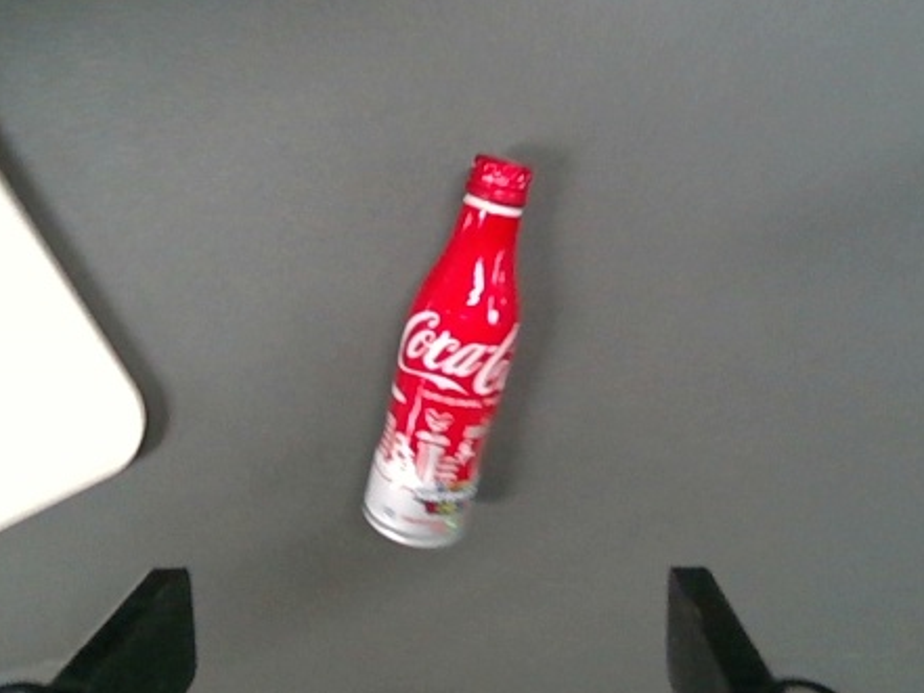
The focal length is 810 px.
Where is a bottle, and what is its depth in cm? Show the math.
Location: (455, 348)
Edges: (404, 544), (506, 159)
Apparent span = sqrt((506 - 404)**2 + (544 - 159)**2) = 398 px
Physical span ~ 18.6 cm
Depth = focal length * physical span / apparent span = 810 * 18.6 / 398 = 37.9 cm
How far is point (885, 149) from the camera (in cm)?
38.1
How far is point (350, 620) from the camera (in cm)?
45.0
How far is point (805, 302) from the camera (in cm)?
40.0
